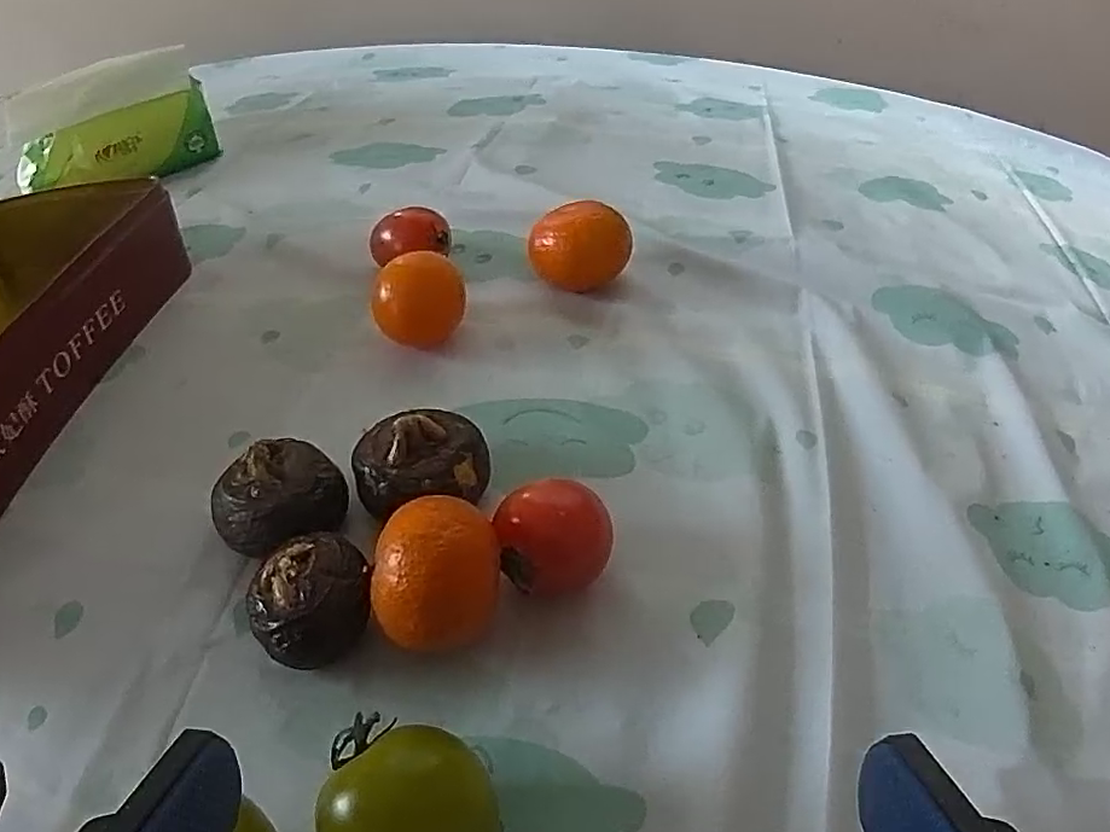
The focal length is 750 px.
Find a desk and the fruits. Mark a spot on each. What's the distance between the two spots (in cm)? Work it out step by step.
Desk: pixel (966, 550), depth ≈ 20.3 cm
Fruits: pixel (424, 536), depth ≈ 16.5 cm
Offset across the image ≈ 15.7 cm
Depth offset = 20.3 - 16.5 = 3.8 cm
Total distance = sqrt(offset across the image^2 + depth offset^2) = sqrt(15.7^2 + 3.8^2) = 16.2 cm
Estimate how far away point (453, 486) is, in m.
0.203
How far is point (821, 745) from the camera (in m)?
0.167
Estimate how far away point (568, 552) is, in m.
0.182
